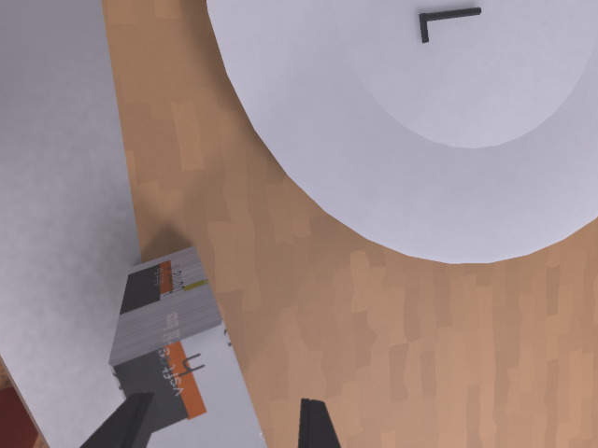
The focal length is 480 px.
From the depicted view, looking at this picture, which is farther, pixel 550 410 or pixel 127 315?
pixel 550 410

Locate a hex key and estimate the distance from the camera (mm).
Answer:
(444, 16), 214 mm

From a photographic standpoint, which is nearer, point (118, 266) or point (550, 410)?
point (118, 266)

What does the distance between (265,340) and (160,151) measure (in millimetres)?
97

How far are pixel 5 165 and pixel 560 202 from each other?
25.1 cm

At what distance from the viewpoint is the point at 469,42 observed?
0.731 feet

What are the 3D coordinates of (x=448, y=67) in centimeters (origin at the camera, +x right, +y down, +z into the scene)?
(7.1, -7.4, 22.2)

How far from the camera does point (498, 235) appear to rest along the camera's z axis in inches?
9.05

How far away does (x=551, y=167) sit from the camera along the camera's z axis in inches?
9.43

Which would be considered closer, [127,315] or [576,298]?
[127,315]

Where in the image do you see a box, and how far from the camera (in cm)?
[182, 357], 11.5 cm

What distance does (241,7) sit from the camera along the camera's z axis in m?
0.181

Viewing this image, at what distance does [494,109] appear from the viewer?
23.2cm

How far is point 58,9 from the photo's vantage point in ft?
0.586

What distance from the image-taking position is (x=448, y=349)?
0.252 m

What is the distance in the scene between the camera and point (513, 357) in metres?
0.265

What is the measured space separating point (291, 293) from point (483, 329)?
0.113 meters

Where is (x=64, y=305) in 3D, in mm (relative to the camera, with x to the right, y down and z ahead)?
(-95, 33, 195)

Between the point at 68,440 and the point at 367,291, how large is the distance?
146 mm
